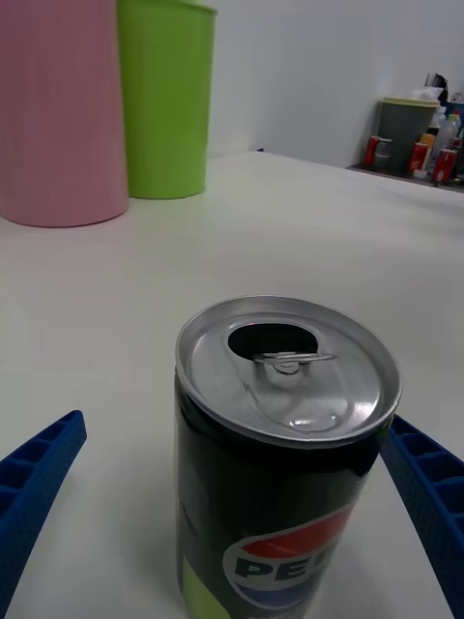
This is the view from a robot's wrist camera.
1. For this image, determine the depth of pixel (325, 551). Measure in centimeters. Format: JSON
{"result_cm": 9.8}
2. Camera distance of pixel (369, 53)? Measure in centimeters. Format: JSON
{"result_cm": 115.2}
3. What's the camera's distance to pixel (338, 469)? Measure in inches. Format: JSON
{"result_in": 3.0}
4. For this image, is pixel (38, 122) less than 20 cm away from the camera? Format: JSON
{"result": false}
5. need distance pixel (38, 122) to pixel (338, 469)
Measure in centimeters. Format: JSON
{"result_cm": 41.0}
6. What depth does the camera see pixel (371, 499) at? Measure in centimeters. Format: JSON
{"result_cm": 16.8}
